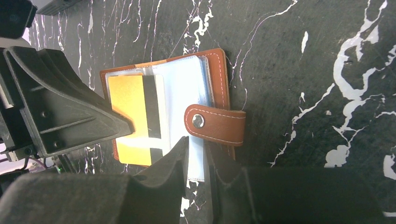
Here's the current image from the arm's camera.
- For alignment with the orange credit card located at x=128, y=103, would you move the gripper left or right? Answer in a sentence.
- Aligning the TCP with the orange credit card located at x=128, y=103 requires a shift to the left.
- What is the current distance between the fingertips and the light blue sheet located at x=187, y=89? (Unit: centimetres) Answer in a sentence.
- The straight-line distance between the gripper tips and the light blue sheet located at x=187, y=89 is 3.6 cm.
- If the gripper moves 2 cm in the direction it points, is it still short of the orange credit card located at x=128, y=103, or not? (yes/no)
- Yes.
